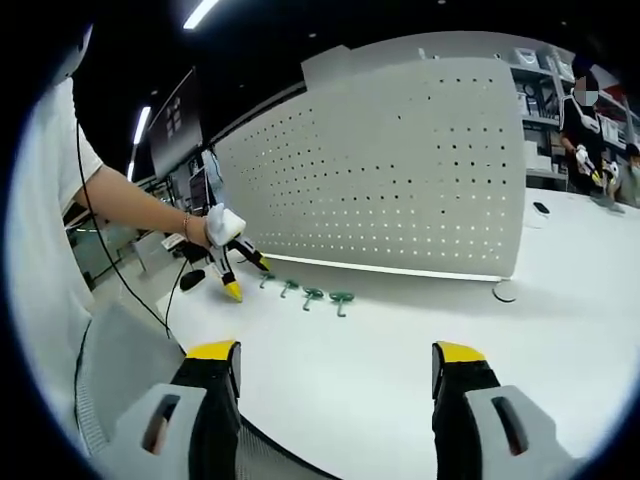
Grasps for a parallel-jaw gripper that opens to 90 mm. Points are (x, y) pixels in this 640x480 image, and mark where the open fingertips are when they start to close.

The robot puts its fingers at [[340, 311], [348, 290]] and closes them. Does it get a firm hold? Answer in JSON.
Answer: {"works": true}

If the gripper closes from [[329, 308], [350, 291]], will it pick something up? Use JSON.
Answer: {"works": true}

